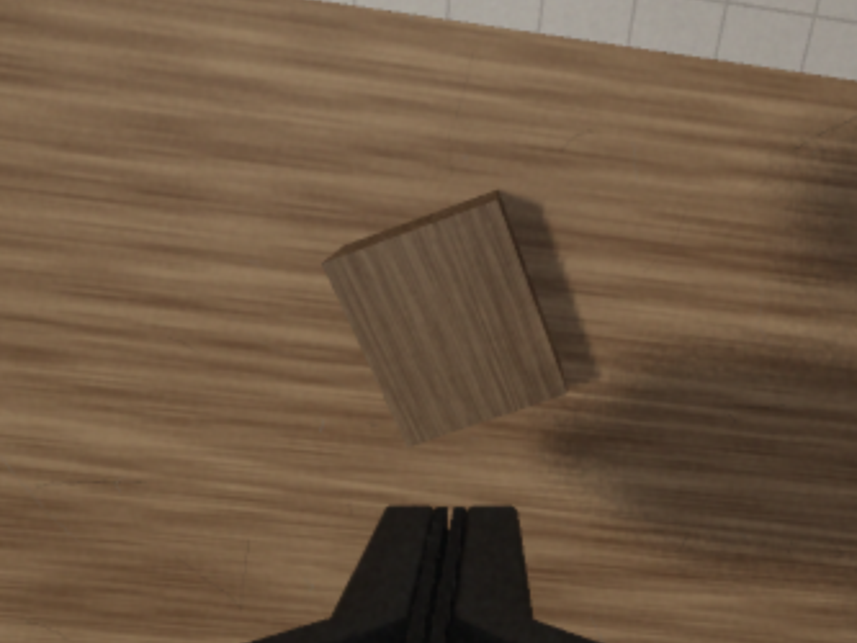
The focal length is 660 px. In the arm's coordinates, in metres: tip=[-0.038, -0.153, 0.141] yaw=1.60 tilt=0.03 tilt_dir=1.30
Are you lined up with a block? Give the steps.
Block: at (449, 320)
Spot straight below the gripper: (475, 372)
Error right in the picture: about -0.007 m
Error up in the picture: about 0.014 m
Picture right, in the arm's axes = (cos(yaw), sin(yaw)) = (cos(1.60), sin(1.60)) = (-0.029, 1.000)
Picture up, in the arm's axes = (-sin(yaw), cos(yaw)) = (-1.000, -0.029)
Move = error right * picture right + error up * picture up = -0.007 * (-0.029, 1.000) + 0.014 * (-1.000, -0.029) = (-0.014, -0.007) m
New position = tip + move = (-0.038, -0.153) + (-0.014, -0.007) = (-0.052, -0.160) m
Length of the move = sqrt((-0.014)^2 + (-0.007)^2) = 0.016 m
Lined up (within 0.02 m)? 0.016 < 0.02, so yes
